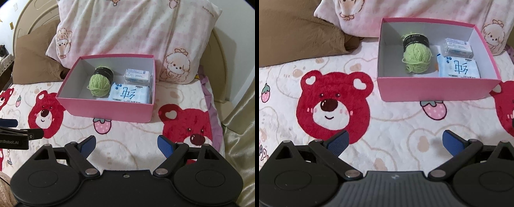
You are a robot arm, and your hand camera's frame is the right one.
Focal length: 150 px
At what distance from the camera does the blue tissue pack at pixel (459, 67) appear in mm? 336
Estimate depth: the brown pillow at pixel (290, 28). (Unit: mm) 361
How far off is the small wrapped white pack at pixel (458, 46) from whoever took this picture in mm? 373
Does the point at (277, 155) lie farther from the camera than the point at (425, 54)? no
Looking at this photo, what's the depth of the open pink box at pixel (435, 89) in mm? 312
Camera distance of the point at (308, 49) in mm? 402
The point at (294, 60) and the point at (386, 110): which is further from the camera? point at (294, 60)
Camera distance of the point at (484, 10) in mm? 304
